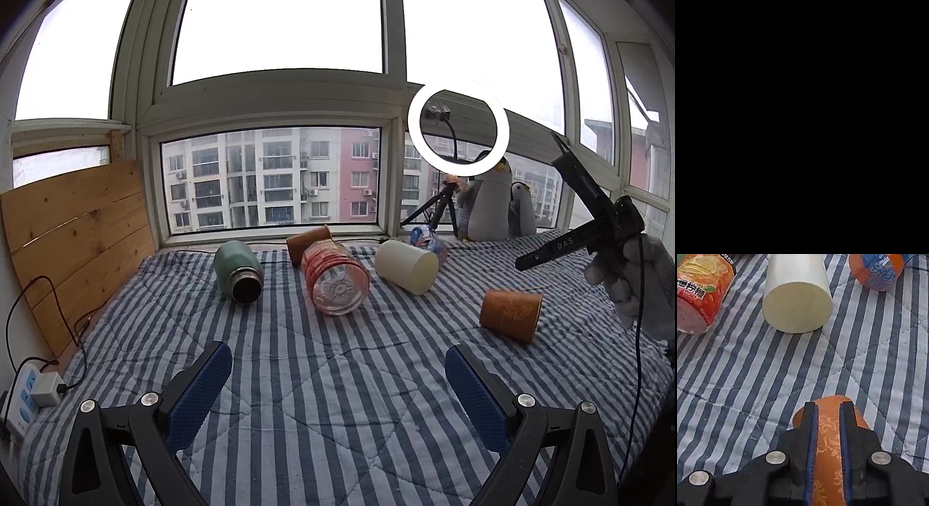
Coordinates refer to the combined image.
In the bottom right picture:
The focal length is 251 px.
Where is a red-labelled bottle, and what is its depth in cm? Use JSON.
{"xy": [693, 296], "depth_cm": 24.2}
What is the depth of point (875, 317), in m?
0.283
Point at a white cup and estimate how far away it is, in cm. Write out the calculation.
Position in the image: (796, 288)
Edge pixels: (764, 287), (829, 287)
Apparent span = 829 - 764 = 65 px
Actual span ≈ 6.4 cm
Depth = focal length × actual span / apparent span = 251 × 6.4 / 65 = 24.7 cm
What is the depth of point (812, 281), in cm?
23.2
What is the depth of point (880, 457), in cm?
7.9
